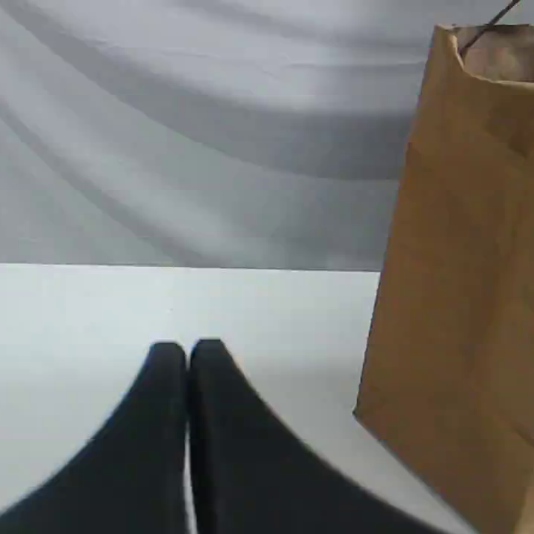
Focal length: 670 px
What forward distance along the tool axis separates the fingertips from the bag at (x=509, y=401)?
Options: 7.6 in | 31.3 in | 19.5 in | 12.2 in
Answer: 7.6 in
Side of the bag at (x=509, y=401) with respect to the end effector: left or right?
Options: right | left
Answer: right
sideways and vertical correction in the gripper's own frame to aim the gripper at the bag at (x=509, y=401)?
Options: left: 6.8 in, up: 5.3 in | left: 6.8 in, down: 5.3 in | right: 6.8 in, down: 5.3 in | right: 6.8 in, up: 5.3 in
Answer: right: 6.8 in, down: 5.3 in
